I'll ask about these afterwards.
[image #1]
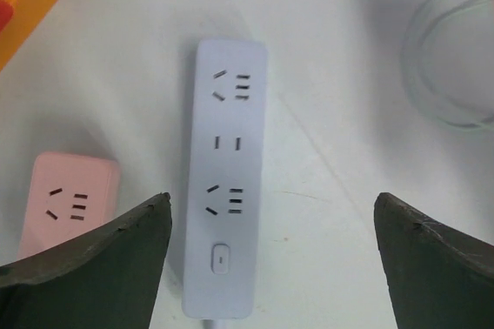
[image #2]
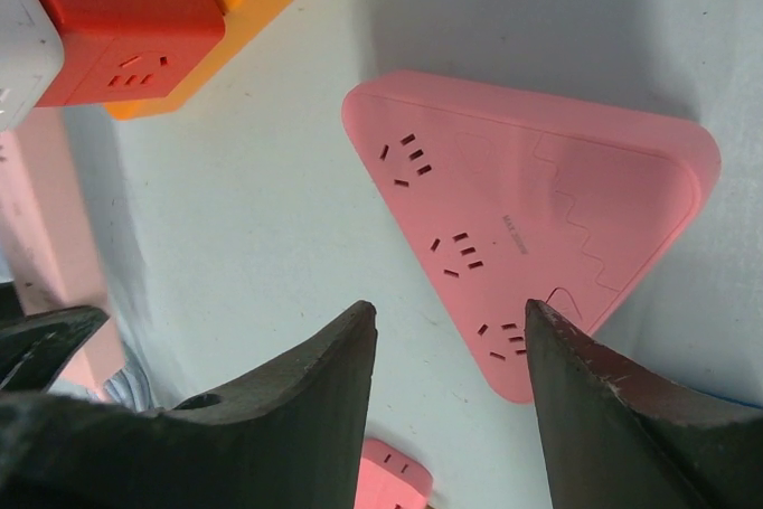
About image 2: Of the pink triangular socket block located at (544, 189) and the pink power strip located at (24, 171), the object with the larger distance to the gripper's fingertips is the pink power strip.
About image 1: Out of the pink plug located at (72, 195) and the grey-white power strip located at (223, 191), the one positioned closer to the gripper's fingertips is the grey-white power strip.
